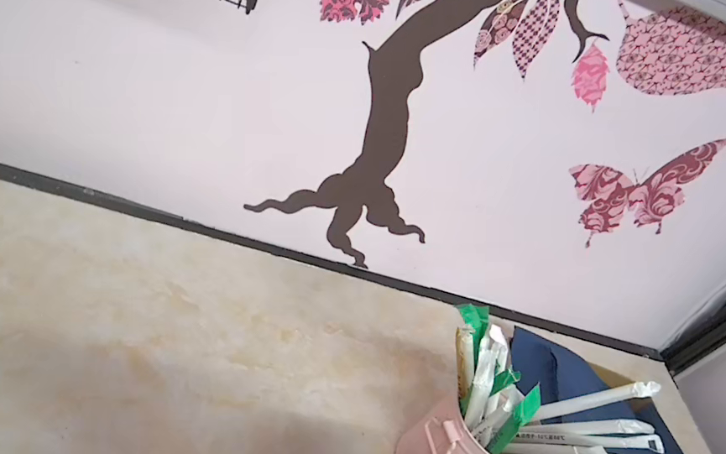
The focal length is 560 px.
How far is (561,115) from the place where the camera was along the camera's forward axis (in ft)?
2.403

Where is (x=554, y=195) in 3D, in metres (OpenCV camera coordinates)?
(0.238, -0.033, 0.810)

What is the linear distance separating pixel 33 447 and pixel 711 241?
91.9 cm

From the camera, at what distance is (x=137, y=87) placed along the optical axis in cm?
60.2

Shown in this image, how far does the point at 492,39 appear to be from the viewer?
0.656 metres

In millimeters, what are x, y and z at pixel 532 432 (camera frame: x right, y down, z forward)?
(147, 175, 528)

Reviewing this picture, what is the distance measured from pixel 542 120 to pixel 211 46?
39.2 centimetres

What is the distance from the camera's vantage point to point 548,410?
550mm

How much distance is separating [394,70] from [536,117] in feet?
0.607

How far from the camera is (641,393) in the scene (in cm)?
51.2

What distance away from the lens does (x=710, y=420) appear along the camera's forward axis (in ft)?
3.209

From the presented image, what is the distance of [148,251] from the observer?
0.624 m

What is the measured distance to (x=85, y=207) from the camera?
24.43 inches

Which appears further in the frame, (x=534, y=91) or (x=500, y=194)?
(x=500, y=194)

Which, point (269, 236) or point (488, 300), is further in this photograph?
point (488, 300)

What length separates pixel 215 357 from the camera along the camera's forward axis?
57.1cm

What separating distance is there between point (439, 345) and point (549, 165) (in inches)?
9.83

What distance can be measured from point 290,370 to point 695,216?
1.985 ft

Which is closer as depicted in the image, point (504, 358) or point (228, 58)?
point (504, 358)

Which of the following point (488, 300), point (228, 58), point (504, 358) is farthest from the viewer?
point (488, 300)

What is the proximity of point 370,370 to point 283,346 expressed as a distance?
0.109 meters

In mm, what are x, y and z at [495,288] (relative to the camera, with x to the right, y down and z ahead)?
(192, 92, 911)

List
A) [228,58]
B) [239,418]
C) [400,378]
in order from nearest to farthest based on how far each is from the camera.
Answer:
[239,418] < [228,58] < [400,378]
